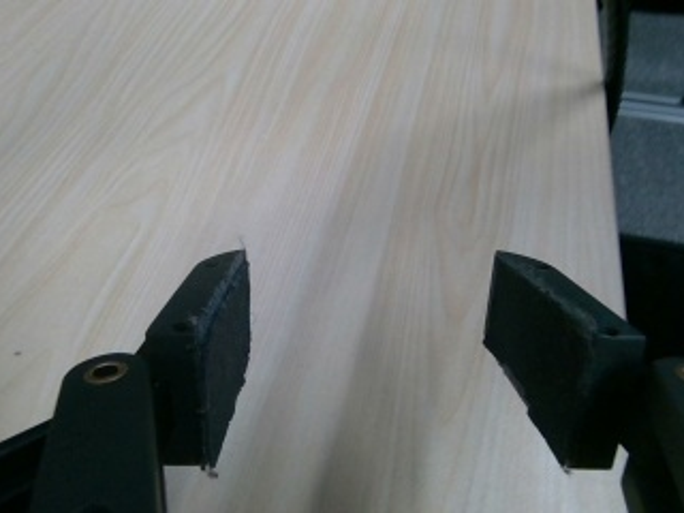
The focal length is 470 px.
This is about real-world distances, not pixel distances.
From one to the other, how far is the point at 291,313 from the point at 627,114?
1.361 metres

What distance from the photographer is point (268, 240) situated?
9.03 inches

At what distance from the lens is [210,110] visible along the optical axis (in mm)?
287

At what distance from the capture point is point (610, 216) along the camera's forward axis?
0.230 meters

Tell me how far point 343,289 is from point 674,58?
5.323 feet

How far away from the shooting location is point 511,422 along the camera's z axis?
177 millimetres

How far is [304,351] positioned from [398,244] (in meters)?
0.069

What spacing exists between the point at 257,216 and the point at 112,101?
0.145 meters

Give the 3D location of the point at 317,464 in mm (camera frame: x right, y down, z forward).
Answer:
(-9, 77, 171)

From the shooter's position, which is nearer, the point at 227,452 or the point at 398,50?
the point at 227,452

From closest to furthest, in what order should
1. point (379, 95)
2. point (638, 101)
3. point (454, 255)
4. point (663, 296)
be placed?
point (454, 255), point (379, 95), point (663, 296), point (638, 101)

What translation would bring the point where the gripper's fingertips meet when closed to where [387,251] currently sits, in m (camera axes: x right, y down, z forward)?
(0.015, -0.010, 0.110)

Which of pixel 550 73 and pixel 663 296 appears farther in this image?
pixel 663 296

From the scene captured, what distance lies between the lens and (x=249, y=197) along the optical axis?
24.5 cm

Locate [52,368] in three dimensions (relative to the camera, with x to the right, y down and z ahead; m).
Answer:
(-0.124, 0.048, 0.195)

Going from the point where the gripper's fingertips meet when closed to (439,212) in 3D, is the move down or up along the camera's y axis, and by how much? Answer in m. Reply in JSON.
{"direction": "up", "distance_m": 0.030}

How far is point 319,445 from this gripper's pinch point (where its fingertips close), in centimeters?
8.9

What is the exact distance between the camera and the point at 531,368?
87 millimetres

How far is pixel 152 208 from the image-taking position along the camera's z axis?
24.3 cm

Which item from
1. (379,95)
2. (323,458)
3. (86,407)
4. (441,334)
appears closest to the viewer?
(86,407)

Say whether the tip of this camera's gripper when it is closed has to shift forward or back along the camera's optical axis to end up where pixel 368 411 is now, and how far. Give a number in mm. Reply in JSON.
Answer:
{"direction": "forward", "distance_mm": 67}

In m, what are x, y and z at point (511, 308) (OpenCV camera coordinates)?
(0.034, 0.010, 0.094)

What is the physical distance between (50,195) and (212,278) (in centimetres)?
21.6

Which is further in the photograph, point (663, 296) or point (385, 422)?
point (663, 296)

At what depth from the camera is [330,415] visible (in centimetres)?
18.1

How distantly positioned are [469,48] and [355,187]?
0.480ft

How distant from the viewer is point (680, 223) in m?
1.044
